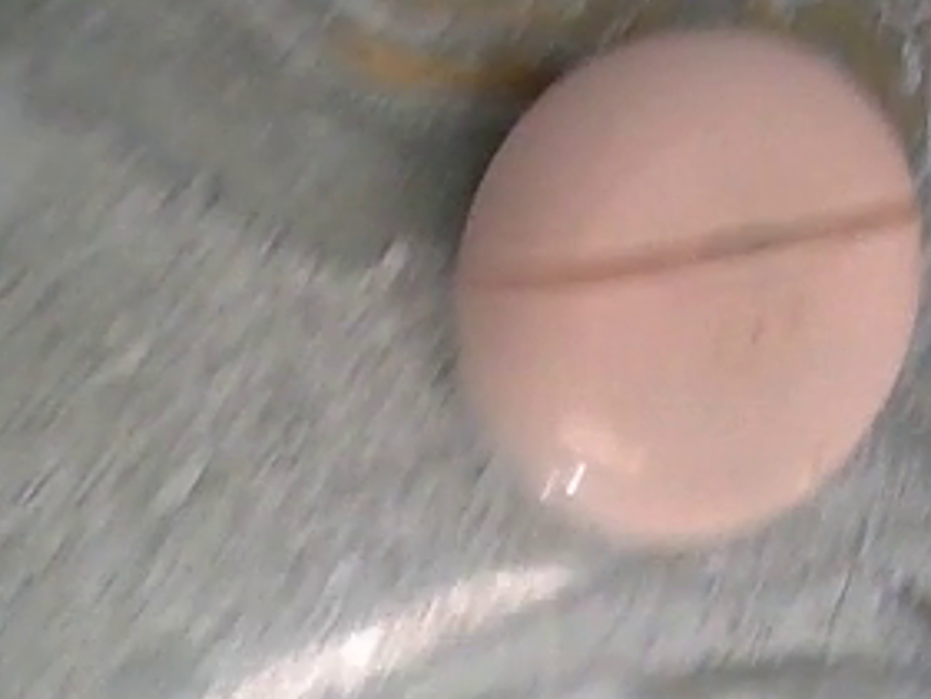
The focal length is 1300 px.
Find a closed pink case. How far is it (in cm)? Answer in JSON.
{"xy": [690, 279], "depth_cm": 11.7}
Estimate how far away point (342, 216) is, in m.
0.124
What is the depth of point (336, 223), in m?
0.124
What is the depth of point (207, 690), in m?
0.139
